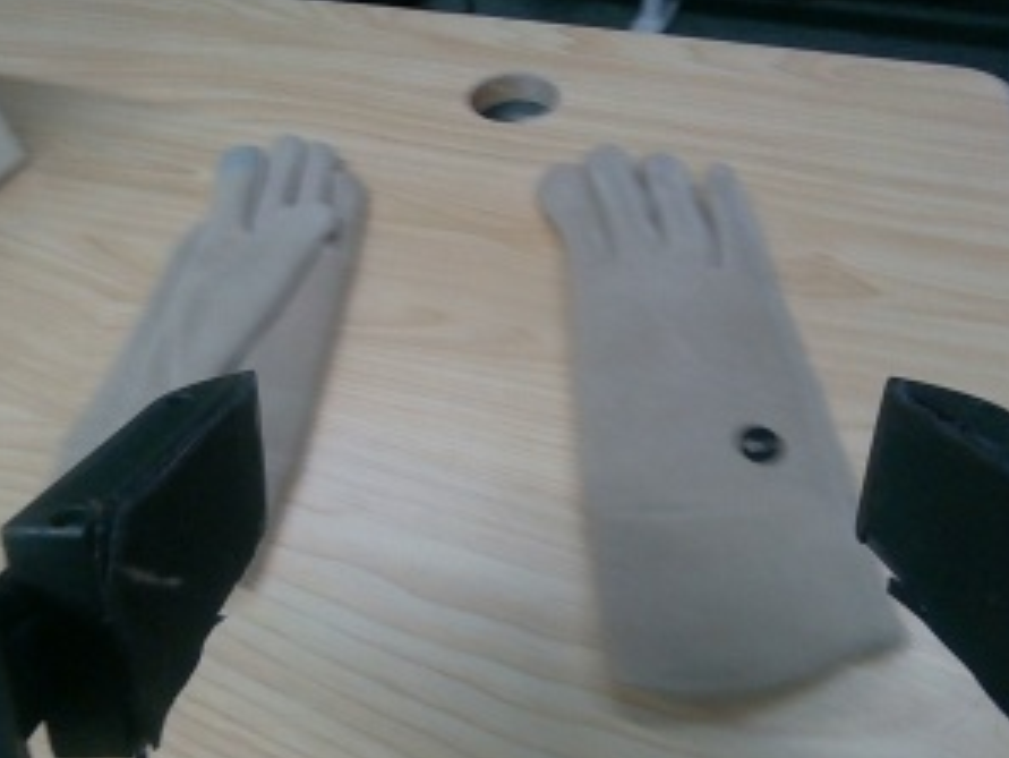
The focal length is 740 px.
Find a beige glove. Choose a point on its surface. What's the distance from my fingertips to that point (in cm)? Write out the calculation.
Where the fingertips would meet: at (546, 423), depth ≈ 11.2 cm
Beige glove: at (735, 576), depth ≈ 21.5 cm
Ahead = object depth - fingertip depth = 21.5 - 11.2 = 10.3 cm
Right of the fingertips ≈ 6.3 cm
Down from the fingertips ≈ 5.1 cm
Total distance = √(ahead² + right² + down²) = √(10.3² + 6.3² + 5.1²) = 13.1 cm
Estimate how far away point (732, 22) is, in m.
1.67
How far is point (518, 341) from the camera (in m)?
0.29
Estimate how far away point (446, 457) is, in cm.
26.3
